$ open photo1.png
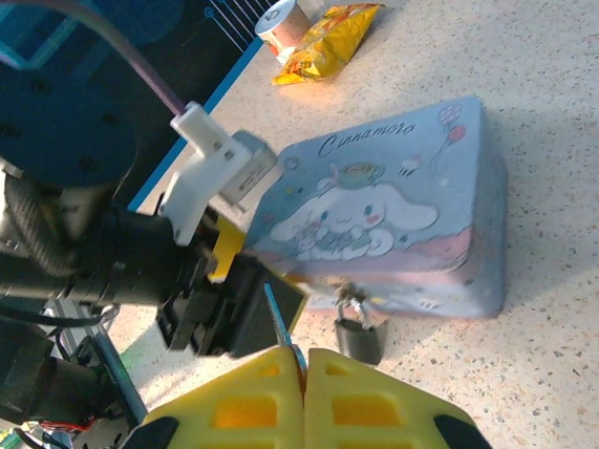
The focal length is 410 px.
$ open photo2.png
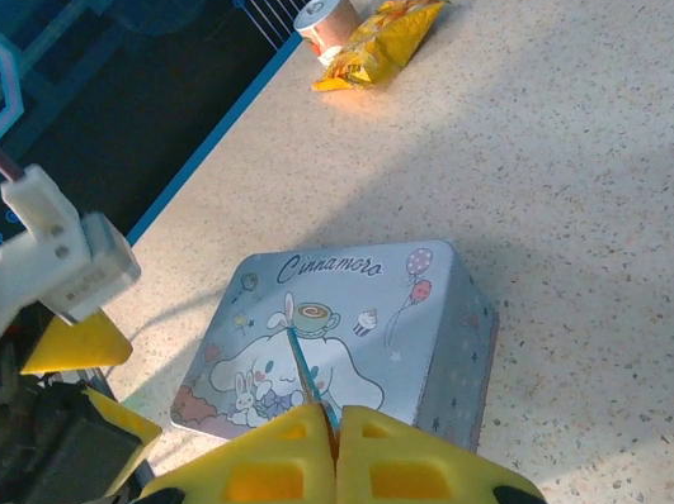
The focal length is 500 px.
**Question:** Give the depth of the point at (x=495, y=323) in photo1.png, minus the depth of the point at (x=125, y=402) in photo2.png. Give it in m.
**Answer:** -0.231 m

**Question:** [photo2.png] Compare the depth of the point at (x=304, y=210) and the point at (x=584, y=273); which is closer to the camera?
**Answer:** the point at (x=584, y=273)

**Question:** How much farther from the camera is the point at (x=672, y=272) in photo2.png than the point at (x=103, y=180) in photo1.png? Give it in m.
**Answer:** 0.109 m

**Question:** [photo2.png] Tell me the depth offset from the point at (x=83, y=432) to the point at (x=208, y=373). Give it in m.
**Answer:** 0.096 m

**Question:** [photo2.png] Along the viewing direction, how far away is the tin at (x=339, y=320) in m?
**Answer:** 0.279 m

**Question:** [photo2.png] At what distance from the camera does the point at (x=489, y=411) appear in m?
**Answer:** 0.281 m

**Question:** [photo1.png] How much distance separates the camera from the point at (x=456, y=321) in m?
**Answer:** 0.272 m

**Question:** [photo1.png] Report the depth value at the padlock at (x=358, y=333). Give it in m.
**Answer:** 0.276 m

